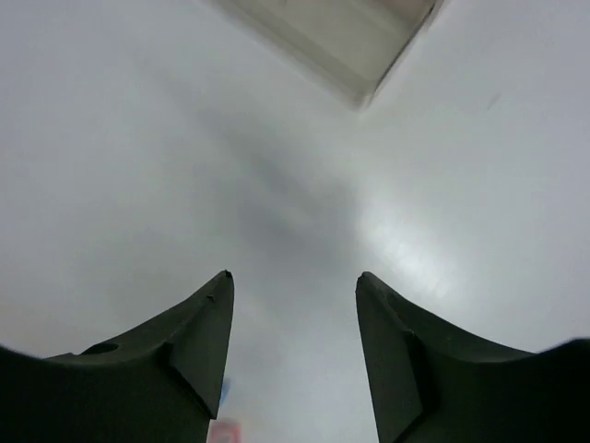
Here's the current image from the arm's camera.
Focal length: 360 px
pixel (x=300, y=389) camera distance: 334 mm
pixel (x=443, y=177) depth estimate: 309 mm
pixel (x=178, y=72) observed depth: 322 mm
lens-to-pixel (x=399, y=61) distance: 304 mm
